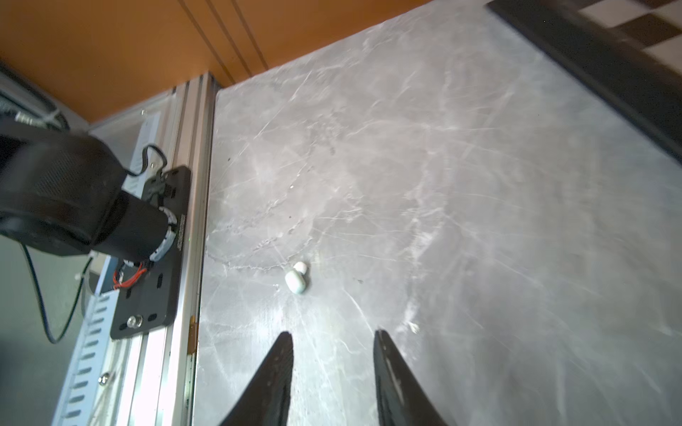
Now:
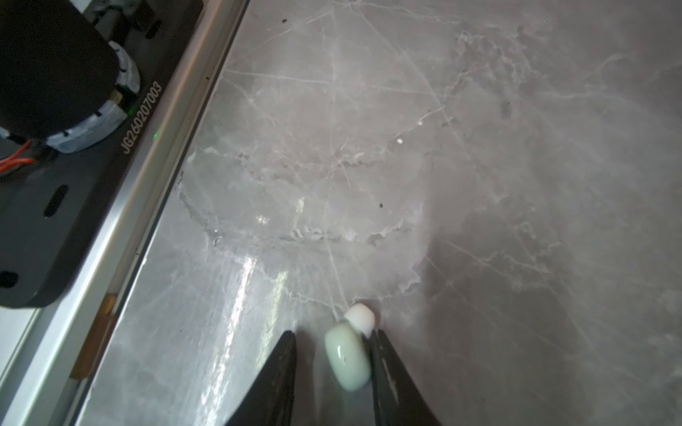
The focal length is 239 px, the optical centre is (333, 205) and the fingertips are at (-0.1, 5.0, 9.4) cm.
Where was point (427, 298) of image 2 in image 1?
[316, 243]
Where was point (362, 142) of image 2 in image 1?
[276, 195]
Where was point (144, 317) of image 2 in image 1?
[209, 306]
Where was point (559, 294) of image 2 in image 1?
[366, 215]
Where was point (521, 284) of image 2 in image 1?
[351, 218]
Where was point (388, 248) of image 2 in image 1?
[296, 232]
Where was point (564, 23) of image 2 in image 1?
[351, 98]
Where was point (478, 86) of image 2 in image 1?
[320, 146]
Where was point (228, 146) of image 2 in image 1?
[221, 225]
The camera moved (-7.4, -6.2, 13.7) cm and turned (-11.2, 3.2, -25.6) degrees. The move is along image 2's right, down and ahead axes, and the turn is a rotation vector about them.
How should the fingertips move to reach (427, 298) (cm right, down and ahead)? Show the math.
Match in image 1: (316, 243)
Lens distortion: small
Without the rotation = (316, 243) rotated by (11.2, -3.2, 25.6) degrees = (299, 184)
Disparity in x = 299 - 427 = -128 px
Pixels from centre = 299 - 333 = -34 px
Depth = (focal length * move right - pixels from centre * move ahead) / disparity = (239 * (-7.4) - (-34) * 13.7) / (-128) = (-1768.6 - (-465.8)) / (-128) = -1302.8 / (-128) = 10.2 cm
Right of the camera ~ 4.0 cm
Down from the camera ~ 3.7 cm
Offset = (right, down, depth) - fingertips = (4.0, 3.7, 10.2) - (-0.1, 5.0, 9.4) = (4.1, -1.3, 0.8) cm
Would the fingertips close on that exact spot? maybe
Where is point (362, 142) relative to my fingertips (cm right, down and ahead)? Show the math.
Match in image 1: (276, 195)
Lens distortion: small
Without the rotation = (276, 195) rotated by (11.2, -3.2, 25.6) degrees = (281, 120)
Disparity in x = 281 - 362 = -81 px
Pixels from centre = 281 - 333 = -52 px
Depth = (focal length * move right - pixels from centre * move ahead) / disparity = (239 * (-7.4) - (-52) * 13.7) / (-81) = (-1768.6 - (-712.4)) / (-81) = -1056.2 / (-81) = 13.0 cm
Right of the camera ~ 1.6 cm
Down from the camera ~ -3.3 cm
Offset = (right, down, depth) - fingertips = (1.6, -3.3, 13.0) - (-0.1, 5.0, 9.4) = (1.7, -8.3, 3.6) cm
Would the fingertips close on that exact spot? no
